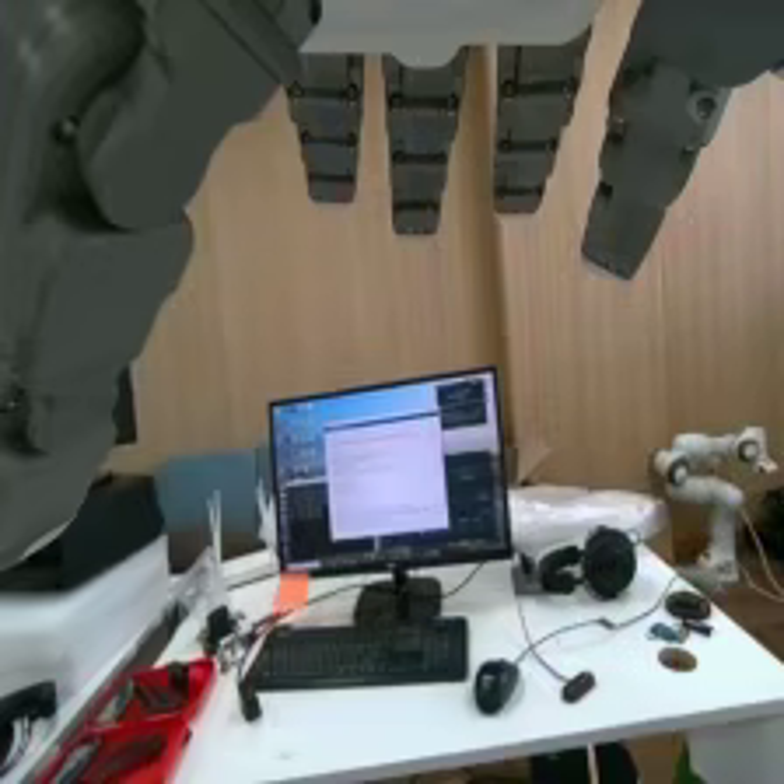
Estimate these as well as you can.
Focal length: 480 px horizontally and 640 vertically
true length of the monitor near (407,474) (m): 0.529
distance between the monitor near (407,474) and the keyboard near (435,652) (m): 0.294
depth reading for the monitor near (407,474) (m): 1.081
